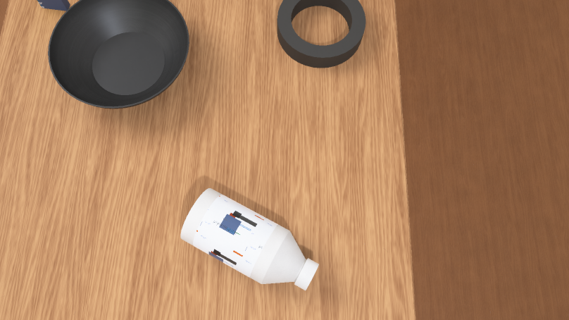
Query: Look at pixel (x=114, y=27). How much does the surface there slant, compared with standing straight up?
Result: approx. 51 degrees
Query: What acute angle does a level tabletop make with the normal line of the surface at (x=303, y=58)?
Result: approx. 0 degrees
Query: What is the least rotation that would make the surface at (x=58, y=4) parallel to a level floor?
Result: approx. 90 degrees
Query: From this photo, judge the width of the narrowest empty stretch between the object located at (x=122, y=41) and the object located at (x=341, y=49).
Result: approx. 11.1 cm
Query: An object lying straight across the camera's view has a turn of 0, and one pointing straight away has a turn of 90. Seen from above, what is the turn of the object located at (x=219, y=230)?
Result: approx. 28 degrees
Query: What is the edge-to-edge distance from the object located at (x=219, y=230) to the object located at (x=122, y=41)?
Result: approx. 12.3 cm
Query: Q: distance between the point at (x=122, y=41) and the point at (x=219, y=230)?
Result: approx. 29.2 cm
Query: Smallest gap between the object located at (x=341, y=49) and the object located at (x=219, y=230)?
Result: approx. 20.1 cm
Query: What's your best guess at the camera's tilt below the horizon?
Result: approx. 70 degrees
